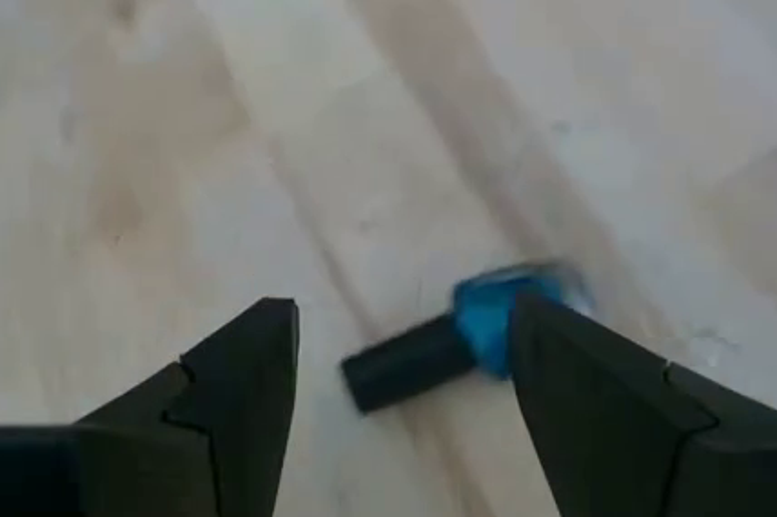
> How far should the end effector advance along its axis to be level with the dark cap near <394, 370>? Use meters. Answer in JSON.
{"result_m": 0.028}
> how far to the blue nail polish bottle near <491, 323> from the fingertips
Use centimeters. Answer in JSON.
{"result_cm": 4.4}
